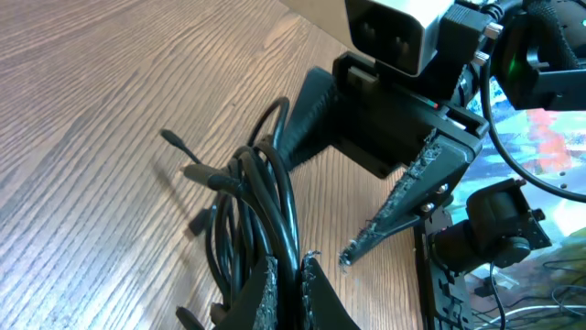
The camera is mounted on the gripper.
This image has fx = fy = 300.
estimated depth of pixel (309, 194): 43 cm
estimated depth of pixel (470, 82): 20 cm
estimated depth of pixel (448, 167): 15 cm
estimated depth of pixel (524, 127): 88 cm
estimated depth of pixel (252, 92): 50 cm
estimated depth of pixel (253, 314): 6 cm
